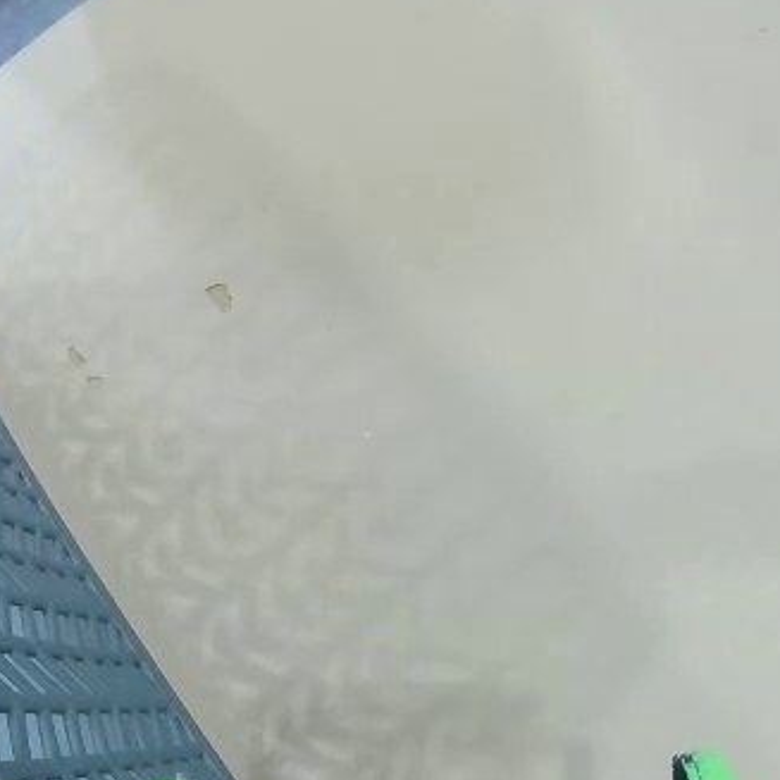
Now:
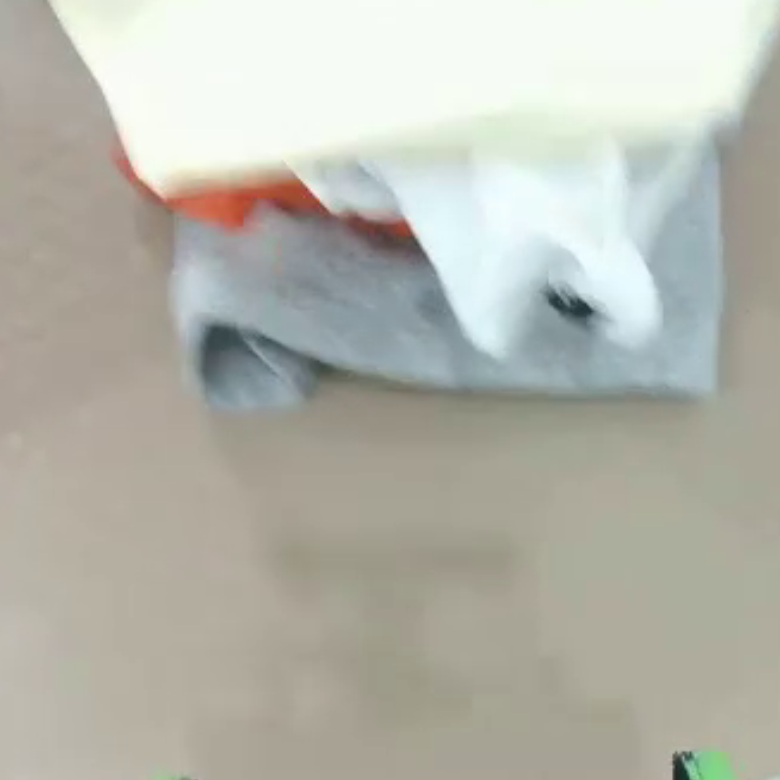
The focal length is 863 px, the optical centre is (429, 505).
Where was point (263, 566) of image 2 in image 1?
out of view
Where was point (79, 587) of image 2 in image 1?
out of view
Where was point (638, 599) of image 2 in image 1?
out of view
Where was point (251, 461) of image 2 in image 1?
out of view
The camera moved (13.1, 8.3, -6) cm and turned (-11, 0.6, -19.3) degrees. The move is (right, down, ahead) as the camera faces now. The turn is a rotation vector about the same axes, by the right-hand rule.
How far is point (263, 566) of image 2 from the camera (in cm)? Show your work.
Same point in image 1: out of view, so can't triangulate
Depth by eye ≈ 31.1 cm
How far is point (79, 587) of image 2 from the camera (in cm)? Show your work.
Same point in image 1: out of view, so can't triangulate
Depth by eye ≈ 31.8 cm
